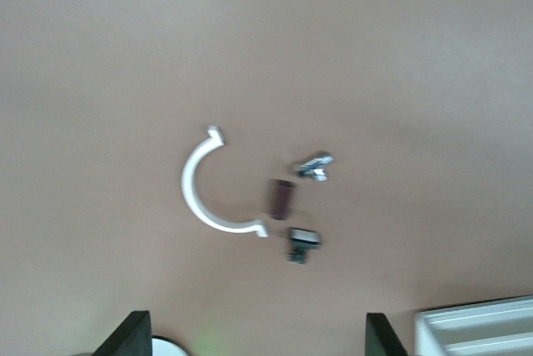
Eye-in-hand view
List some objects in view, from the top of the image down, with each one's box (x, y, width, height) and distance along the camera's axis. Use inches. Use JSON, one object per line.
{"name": "white curved plastic part", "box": [181, 125, 87, 112], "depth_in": 22.1}
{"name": "silver metal clip", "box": [295, 152, 40, 30], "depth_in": 23.0}
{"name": "dark brown cylinder", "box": [271, 180, 24, 40], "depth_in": 23.3}

